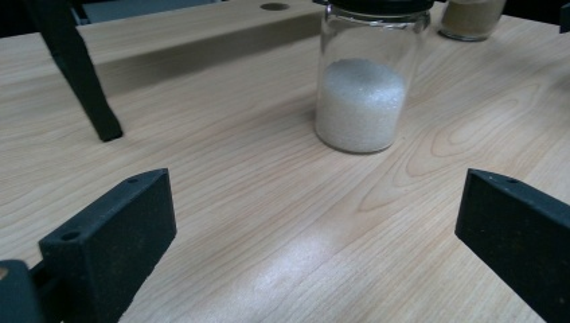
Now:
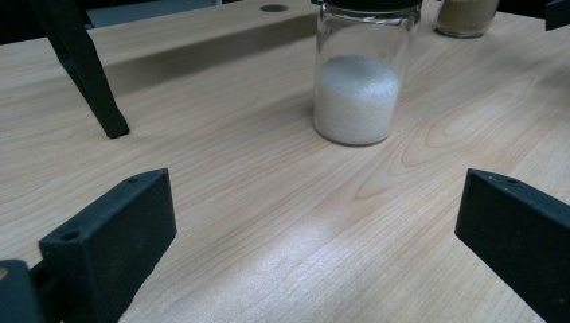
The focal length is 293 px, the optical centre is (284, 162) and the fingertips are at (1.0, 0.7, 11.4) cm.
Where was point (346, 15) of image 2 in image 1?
[352, 18]
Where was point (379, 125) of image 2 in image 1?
[384, 133]
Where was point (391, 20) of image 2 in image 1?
[400, 24]
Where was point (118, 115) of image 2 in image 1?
[112, 116]
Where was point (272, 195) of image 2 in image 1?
[272, 206]
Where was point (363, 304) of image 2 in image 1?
out of view
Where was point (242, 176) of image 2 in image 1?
[241, 185]
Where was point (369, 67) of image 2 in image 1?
[374, 73]
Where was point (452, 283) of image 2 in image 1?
[462, 305]
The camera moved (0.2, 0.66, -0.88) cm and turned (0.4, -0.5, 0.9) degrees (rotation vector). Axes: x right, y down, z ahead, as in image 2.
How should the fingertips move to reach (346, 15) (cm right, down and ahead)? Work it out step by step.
Same point in image 1: (352, 18)
Lens distortion: small
With the camera's turn undone = (352, 18) rotated by (-0.4, 0.5, -0.9) degrees = (352, 19)
Disparity in x = 352 - 346 = 6 px, too small to triangulate
Depth by eye ~ 17.5 cm
Right of the camera = (x - centre x) * depth / focal length = (346 - 284) * 17.5 / 293 = 3.7 cm
Down from the camera = (y - centre y) * depth / focal length = (15 - 162) * 17.5 / 293 = -8.8 cm
Offset = (right, down, depth) - fingertips = (3.7, -8.8, 17.5) - (1.0, 0.7, 11.4) = (2.7, -9.5, 6.1) cm
If I closed now, would that point be between the fingertips? no
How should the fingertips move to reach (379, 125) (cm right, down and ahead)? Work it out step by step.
Same point in image 1: (384, 133)
Lens distortion: small
With the camera's turn undone = (384, 133) rotated by (-0.4, 0.5, -0.9) degrees = (386, 133)
Disparity in y = 133 - 125 = 8 px, too small to triangulate
Depth by eye ~ 21.7 cm
Right of the camera = (x - centre x) * depth / focal length = (379 - 284) * 21.7 / 293 = 7.0 cm
Down from the camera = (y - centre y) * depth / focal length = (125 - 162) * 21.7 / 293 = -2.7 cm
Offset = (right, down, depth) - fingertips = (7.0, -2.7, 21.7) - (1.0, 0.7, 11.4) = (6.0, -3.4, 10.3) cm
If I closed now, would that point be between the fingertips? no
